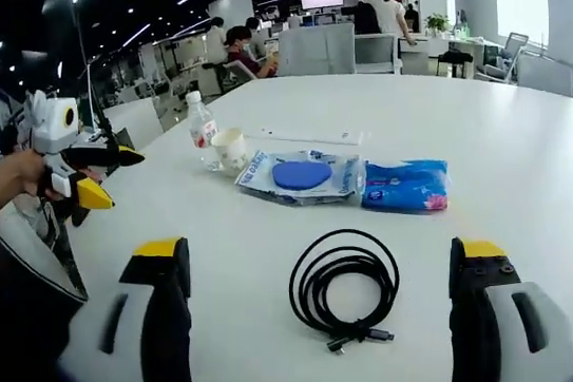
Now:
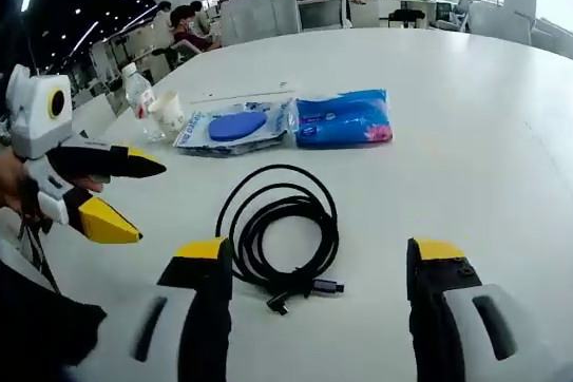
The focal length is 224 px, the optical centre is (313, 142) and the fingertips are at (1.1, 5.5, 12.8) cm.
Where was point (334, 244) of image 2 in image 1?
[390, 299]
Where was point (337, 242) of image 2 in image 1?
[392, 298]
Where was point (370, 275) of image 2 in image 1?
[418, 328]
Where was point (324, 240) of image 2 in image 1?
[383, 297]
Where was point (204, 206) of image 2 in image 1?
[269, 252]
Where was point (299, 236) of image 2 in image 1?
[361, 292]
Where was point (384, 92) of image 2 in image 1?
[446, 164]
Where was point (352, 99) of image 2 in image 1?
[417, 169]
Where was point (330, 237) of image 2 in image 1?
[389, 296]
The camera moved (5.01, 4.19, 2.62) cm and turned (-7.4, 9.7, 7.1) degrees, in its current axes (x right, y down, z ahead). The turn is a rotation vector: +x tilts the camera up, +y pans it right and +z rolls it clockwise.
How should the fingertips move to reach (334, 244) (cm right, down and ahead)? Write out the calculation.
Same point in image 1: (390, 299)
Lens distortion: too large to triangulate
Depth ≈ 19.8 cm
Right of the camera ≈ 2.0 cm
Down from the camera ≈ 9.8 cm
From the fingertips = (right, down, depth) - fingertips = (2.0, 9.8, 19.8) - (1.1, 5.5, 12.8) = (0.9, 4.3, 7.0) cm
Would closing now pinch that exact spot? no
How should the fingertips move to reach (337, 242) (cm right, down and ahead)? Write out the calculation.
Same point in image 1: (392, 298)
Lens distortion: too large to triangulate
Depth ≈ 19.9 cm
Right of the camera ≈ 2.3 cm
Down from the camera ≈ 9.6 cm
From the fingertips = (right, down, depth) - fingertips = (2.3, 9.6, 19.9) - (1.1, 5.5, 12.8) = (1.2, 4.1, 7.1) cm
Would closing now pinch that exact spot? no
